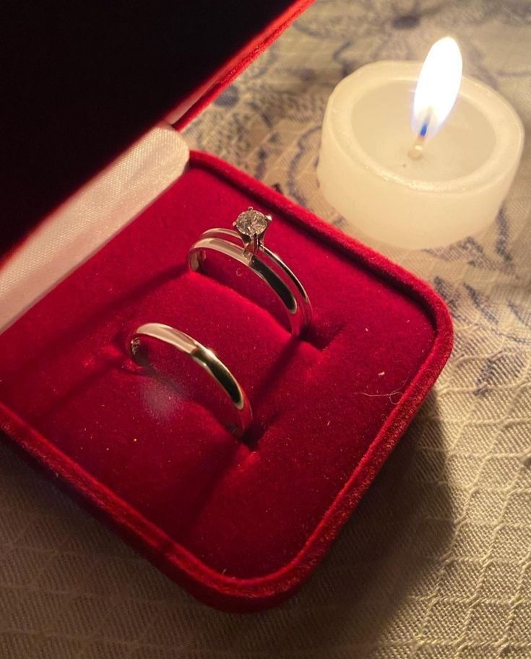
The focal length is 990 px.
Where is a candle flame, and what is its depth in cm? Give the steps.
Pixel: (436, 87)
Edge pixels: (421, 140), (451, 37)
Apparent span = sqrt((451 - 421)**2 + (140 - 37)**2) = 107 px
True span ~ 1.8 cm
Distance from the camera = focal length * true span / apparent span = 990 * 1.8 / 107 = 16.7 cm
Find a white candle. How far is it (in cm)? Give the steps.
Pixel: (441, 165)
Edge pixels: (321, 143), (518, 162)
Apparent span = sqrt((518 - 321)**2 + (162 - 143)**2) = 198 px
True span ~ 3.4 cm
Distance from the camera = focal length * true span / apparent span = 990 * 3.4 / 198 = 17.0 cm
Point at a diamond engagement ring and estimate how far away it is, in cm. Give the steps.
Pixel: (257, 263)
Edge pixels: (209, 229), (311, 312)
Apparent span = sqrt((311 - 209)**2 + (312 - 229)**2) = 132 px
True span ~ 2.0 cm
Distance from the camera = focal length * true span / apparent span = 990 * 2.0 / 132 = 15.0 cm
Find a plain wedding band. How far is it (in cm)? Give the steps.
Pixel: (203, 361)
Edge pixels: (144, 324), (252, 413)
Apparent span = sqrt((252 - 144)**2 + (413 - 324)**2) = 140 px
True span ~ 2.0 cm
Distance from the camera = focal length * true span / apparent span = 990 * 2.0 / 140 = 14.1 cm
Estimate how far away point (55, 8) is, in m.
0.134
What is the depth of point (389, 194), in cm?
16.5
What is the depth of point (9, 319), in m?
0.156
